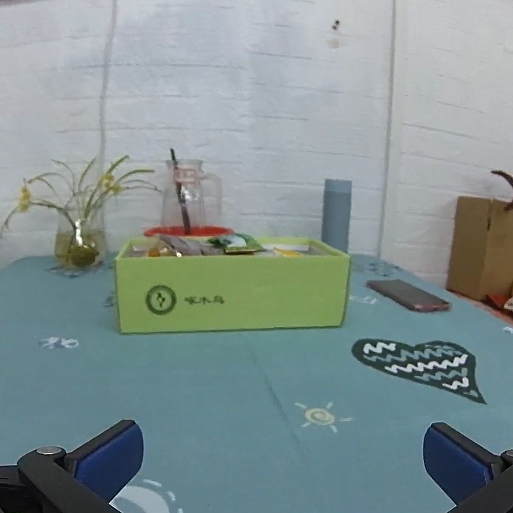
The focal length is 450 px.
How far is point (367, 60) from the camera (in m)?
0.948
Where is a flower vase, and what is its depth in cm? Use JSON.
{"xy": [79, 238], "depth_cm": 81.4}
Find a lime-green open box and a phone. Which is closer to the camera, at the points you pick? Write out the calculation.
Lime-green open box: pixel (232, 291), depth ≈ 52.2 cm
Phone: pixel (408, 295), depth ≈ 71.8 cm
Comparison: 52.2 < 71.8
Closer to the camera: lime-green open box
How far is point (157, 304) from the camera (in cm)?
50.5
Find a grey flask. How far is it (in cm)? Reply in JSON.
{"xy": [336, 213], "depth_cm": 91.1}
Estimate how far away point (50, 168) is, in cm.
87.5
